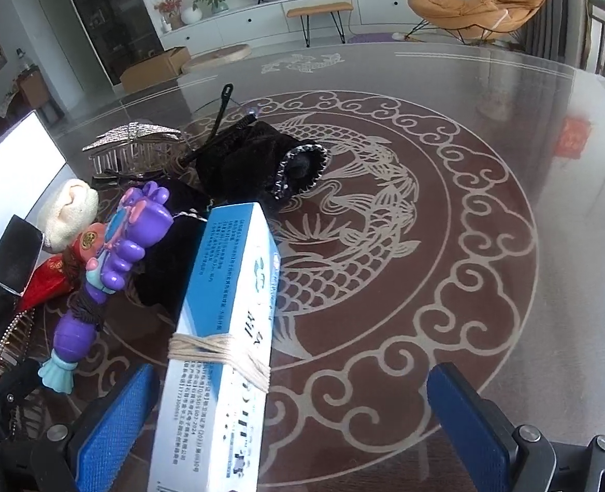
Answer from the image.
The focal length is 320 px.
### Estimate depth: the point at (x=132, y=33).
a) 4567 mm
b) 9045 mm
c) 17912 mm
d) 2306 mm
d)

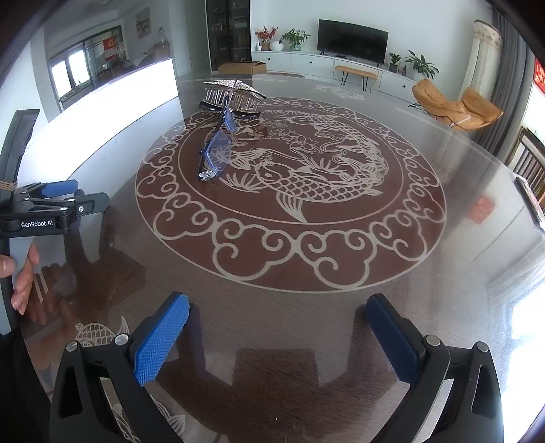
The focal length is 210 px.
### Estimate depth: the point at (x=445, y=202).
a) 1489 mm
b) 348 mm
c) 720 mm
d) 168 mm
d)

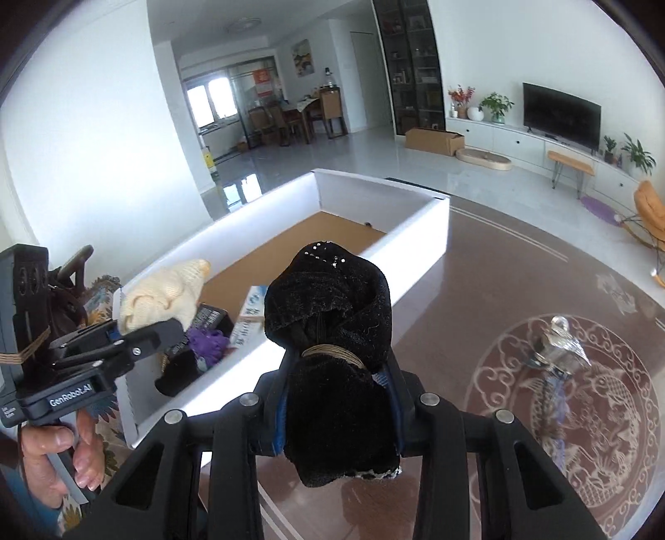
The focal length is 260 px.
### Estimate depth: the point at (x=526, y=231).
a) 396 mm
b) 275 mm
a)

